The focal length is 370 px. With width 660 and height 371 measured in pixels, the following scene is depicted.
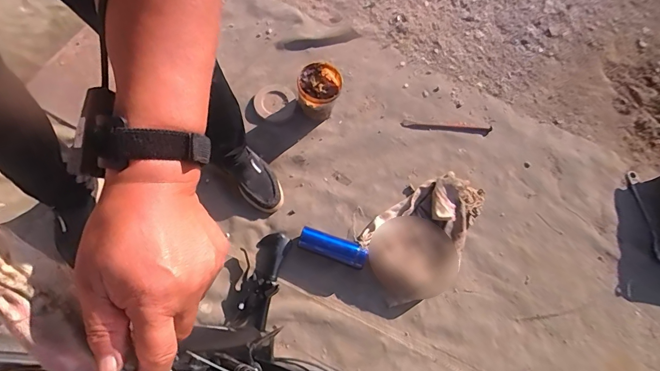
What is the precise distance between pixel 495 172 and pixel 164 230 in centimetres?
102.3

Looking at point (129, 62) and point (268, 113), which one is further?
point (268, 113)

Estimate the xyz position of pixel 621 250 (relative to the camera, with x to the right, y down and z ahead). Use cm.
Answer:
(80.8, 18.2, 104.3)

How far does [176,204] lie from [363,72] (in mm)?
1009

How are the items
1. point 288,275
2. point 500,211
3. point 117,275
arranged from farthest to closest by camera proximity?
point 500,211 > point 288,275 > point 117,275

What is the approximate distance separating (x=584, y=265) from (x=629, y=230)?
0.175 meters

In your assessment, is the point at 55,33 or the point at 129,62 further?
the point at 55,33

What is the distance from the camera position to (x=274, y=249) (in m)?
0.957

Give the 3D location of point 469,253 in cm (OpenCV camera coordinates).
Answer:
(37.6, 18.3, 101.1)

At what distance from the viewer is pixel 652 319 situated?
0.944m

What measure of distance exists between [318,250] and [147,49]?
748 millimetres

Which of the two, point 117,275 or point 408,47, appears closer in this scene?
point 117,275

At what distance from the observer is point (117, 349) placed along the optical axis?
235 mm

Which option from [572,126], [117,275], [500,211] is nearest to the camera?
[117,275]

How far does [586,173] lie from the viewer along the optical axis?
3.556 feet

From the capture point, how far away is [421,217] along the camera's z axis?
1014 millimetres

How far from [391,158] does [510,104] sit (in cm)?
43.5

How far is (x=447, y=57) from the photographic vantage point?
1262 mm

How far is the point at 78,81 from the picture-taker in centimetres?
106.4

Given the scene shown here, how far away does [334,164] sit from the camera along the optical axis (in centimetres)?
107.2

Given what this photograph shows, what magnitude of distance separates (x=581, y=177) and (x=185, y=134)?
3.798 ft

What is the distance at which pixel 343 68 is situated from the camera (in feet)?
3.896

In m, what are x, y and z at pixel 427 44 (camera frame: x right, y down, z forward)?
(0.334, -0.482, 1.277)
